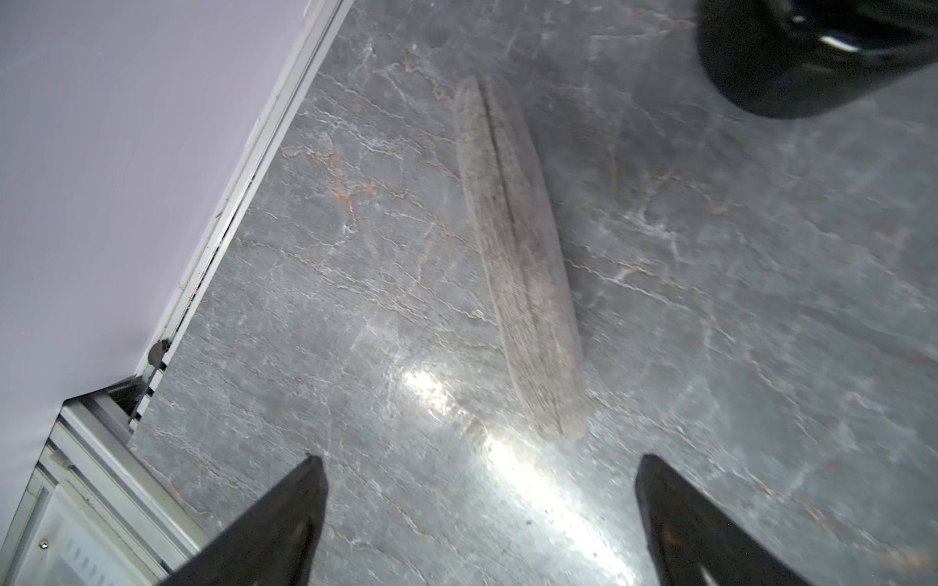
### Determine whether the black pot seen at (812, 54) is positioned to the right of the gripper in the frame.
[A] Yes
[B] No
A

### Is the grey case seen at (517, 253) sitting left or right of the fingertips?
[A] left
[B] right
B

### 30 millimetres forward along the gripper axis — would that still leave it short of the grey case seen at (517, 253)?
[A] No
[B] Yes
B

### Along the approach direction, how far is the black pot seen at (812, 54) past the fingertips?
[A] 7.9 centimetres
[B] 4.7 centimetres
A

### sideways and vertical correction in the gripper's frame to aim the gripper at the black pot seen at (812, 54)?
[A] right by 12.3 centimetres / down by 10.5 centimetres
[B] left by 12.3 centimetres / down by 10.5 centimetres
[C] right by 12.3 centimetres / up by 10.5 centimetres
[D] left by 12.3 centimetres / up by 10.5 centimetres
C

